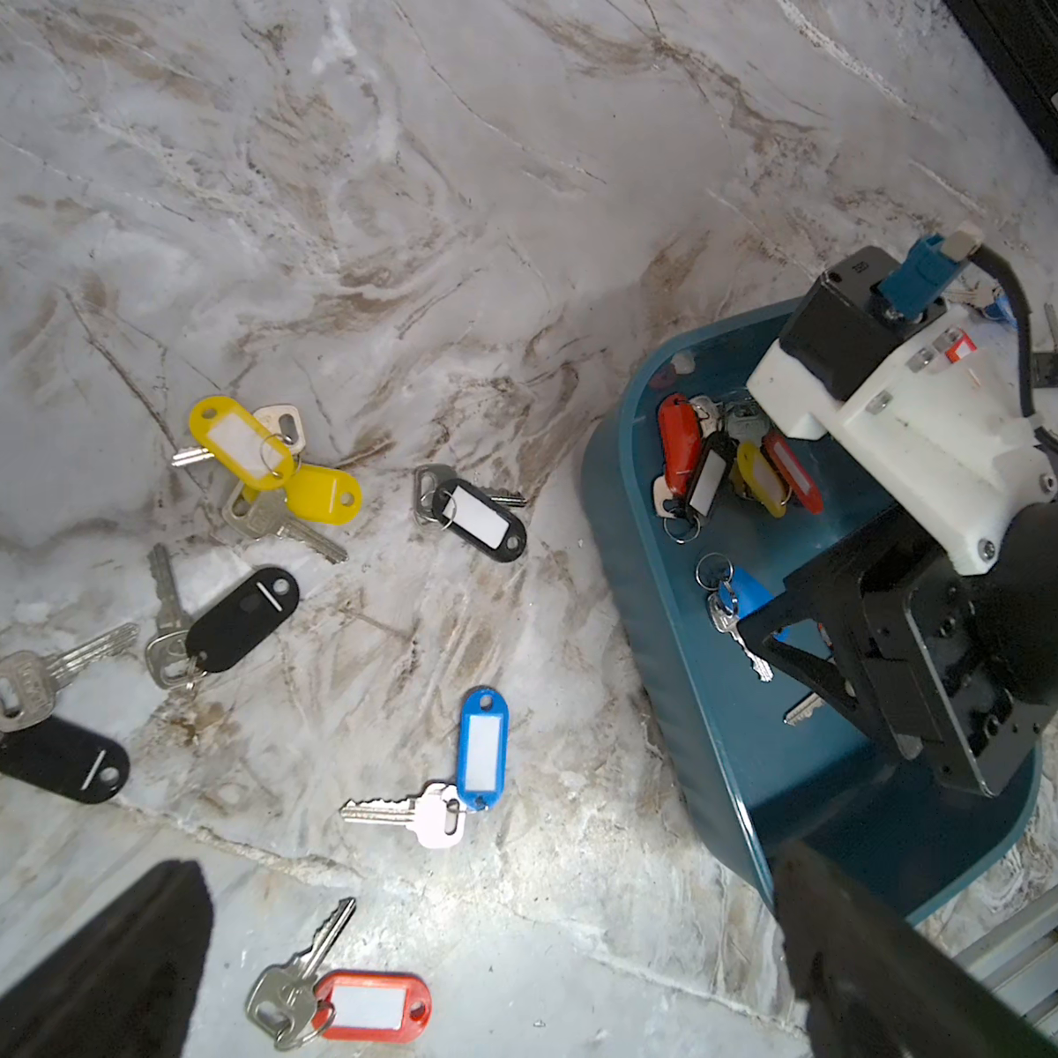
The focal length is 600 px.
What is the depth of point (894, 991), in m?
0.067
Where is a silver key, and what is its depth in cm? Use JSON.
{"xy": [23, 681], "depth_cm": 21.8}
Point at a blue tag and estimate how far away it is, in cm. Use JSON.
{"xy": [481, 758], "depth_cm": 26.0}
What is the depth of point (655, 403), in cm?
29.0
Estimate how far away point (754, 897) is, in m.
0.295
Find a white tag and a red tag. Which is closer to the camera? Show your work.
White tag: pixel (464, 509), depth: about 26.9 cm
Red tag: pixel (376, 1008), depth: about 23.9 cm
Compare the depths: 23.9 < 26.9
Closer: red tag
